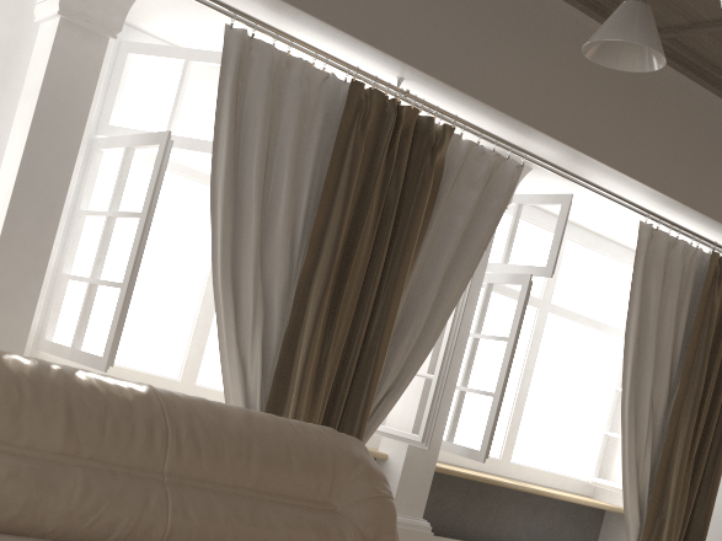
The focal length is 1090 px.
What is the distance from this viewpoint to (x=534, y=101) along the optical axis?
4.65 metres

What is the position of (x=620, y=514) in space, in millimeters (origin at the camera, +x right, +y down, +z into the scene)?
(1519, 1432, 6407)

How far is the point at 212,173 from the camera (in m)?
3.97

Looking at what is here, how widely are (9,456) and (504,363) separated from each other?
2.89 meters

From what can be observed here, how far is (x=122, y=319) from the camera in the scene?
155 inches

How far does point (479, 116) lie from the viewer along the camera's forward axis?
4.68m

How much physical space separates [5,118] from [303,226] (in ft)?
4.05

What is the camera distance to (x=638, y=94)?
504 centimetres

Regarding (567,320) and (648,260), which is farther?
(567,320)

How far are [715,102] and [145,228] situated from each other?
9.57ft

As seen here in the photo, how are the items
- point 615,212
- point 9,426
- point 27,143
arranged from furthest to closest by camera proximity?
point 615,212
point 27,143
point 9,426

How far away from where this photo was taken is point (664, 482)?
18.2 ft

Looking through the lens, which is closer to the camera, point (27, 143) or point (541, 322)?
point (27, 143)

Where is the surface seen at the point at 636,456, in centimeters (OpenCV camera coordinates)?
(138, 94, 553)

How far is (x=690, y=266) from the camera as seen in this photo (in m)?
5.65

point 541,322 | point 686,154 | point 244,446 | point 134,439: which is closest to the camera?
point 134,439

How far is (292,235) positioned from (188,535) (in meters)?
1.49

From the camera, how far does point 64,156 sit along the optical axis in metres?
3.98

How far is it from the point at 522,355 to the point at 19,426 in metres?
3.84

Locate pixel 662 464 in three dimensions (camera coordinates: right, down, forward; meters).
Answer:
(1.51, 0.97, 5.52)

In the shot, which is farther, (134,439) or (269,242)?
(269,242)

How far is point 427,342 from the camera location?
4619 millimetres
